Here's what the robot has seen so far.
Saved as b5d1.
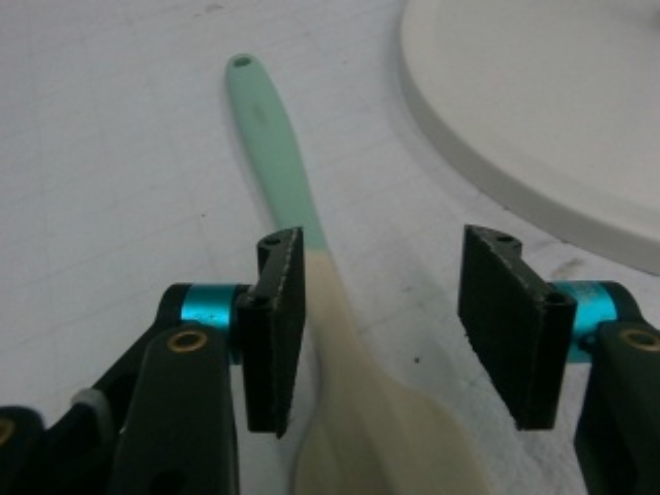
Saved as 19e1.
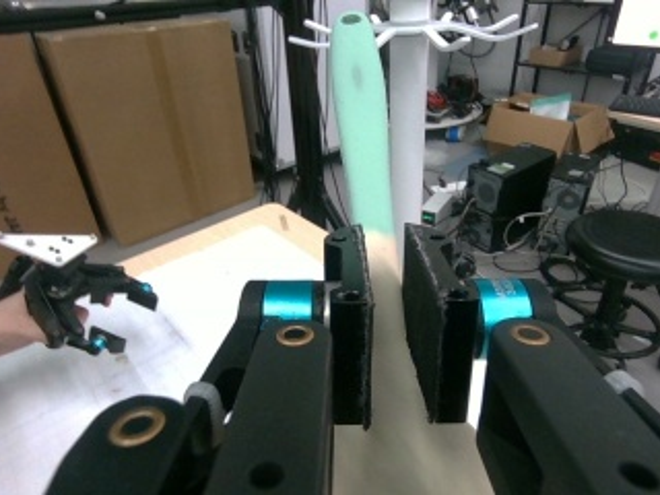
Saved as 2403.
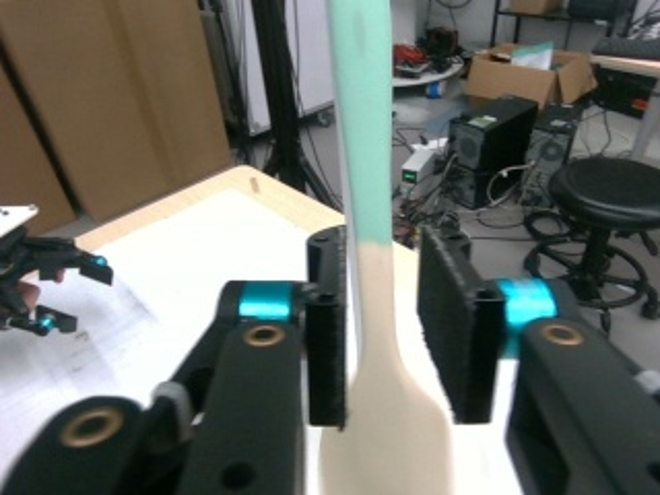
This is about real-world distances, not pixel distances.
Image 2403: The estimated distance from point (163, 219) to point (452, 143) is 134.2 centimetres.
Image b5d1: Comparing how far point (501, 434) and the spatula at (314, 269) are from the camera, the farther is the spatula at (314, 269).
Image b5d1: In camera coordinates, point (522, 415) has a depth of 7.1 centimetres.
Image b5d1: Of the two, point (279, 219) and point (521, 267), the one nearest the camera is point (521, 267).
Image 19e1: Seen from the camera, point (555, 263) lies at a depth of 181.4 centimetres.
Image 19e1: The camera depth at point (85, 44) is 165.1 centimetres.
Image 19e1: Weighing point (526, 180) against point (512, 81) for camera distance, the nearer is point (526, 180).
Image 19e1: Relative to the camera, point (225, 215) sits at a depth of 232.5 centimetres.
